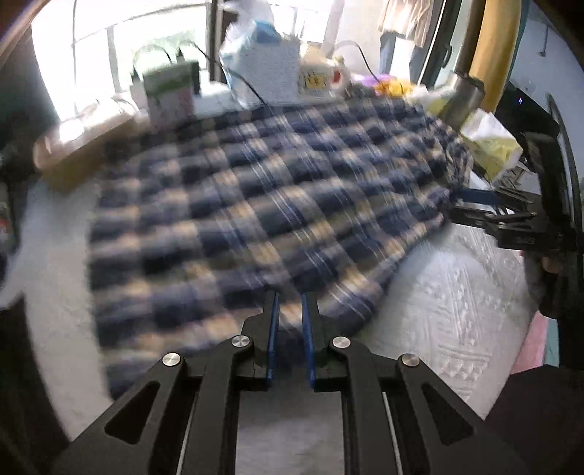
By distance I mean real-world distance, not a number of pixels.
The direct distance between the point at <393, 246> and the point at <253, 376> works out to 14.1 centimetres.
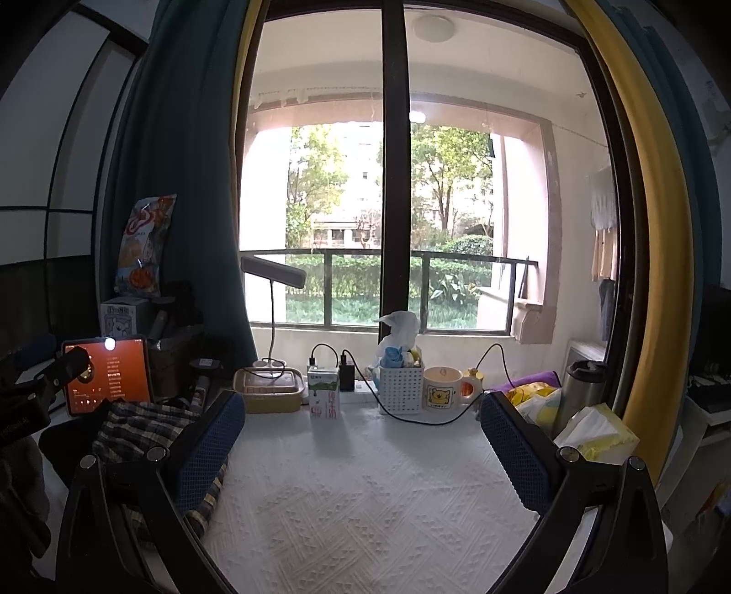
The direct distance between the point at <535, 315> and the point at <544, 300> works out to 14.6 centimetres.
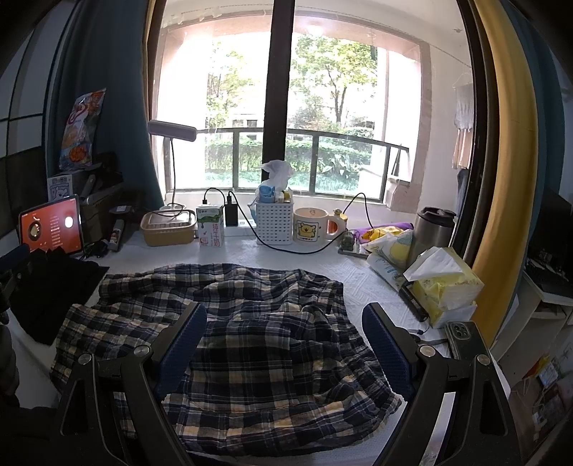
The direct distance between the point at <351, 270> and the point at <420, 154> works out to 198.6 centimetres.
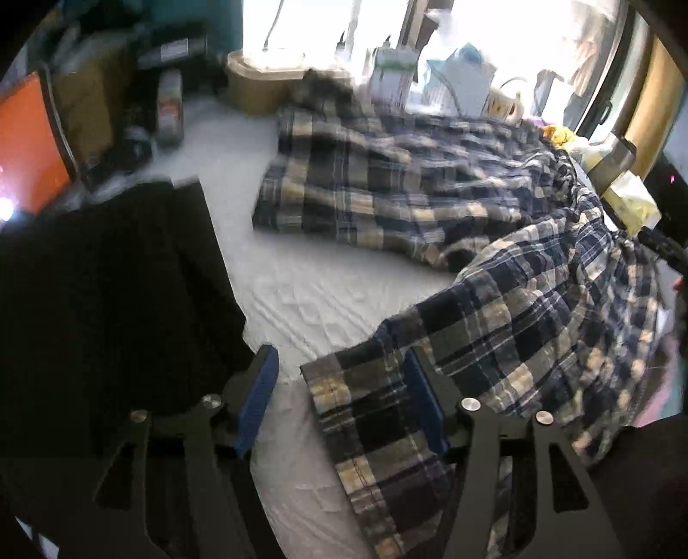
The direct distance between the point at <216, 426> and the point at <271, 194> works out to 13.5 centimetres.
